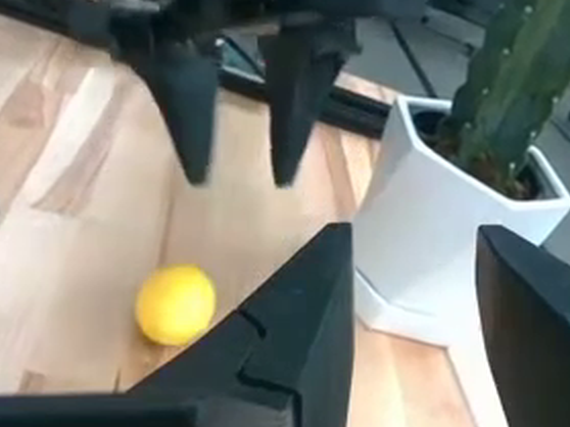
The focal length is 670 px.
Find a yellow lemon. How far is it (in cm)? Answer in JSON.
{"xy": [178, 297], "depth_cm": 36.6}
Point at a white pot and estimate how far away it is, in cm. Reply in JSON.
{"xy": [428, 205], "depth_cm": 43.8}
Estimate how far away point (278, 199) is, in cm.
57.4
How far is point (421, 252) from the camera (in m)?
0.453
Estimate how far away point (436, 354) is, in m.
0.482
